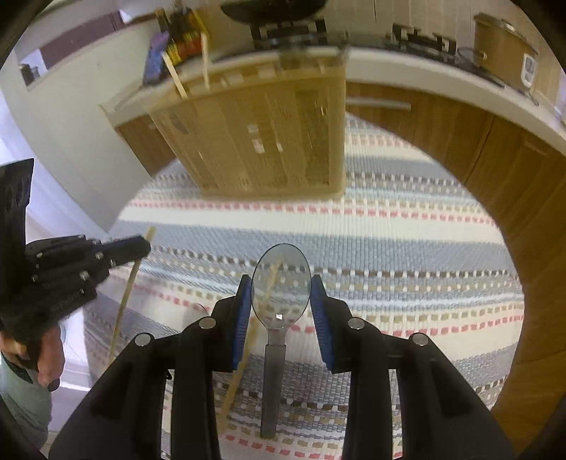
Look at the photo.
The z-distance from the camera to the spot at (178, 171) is 33 centimeters.
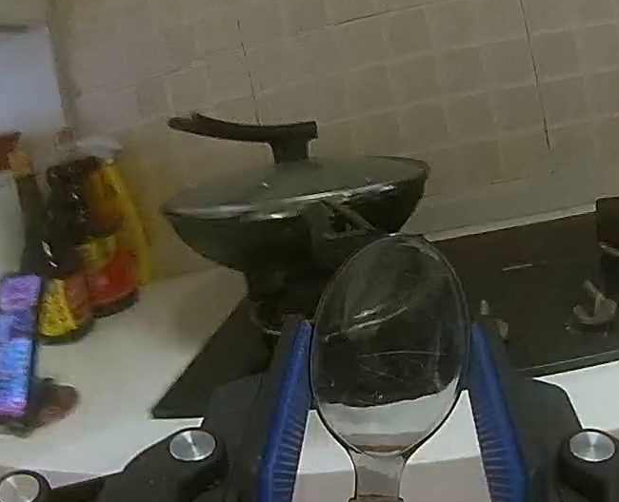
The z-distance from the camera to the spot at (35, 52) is 96 centimeters.
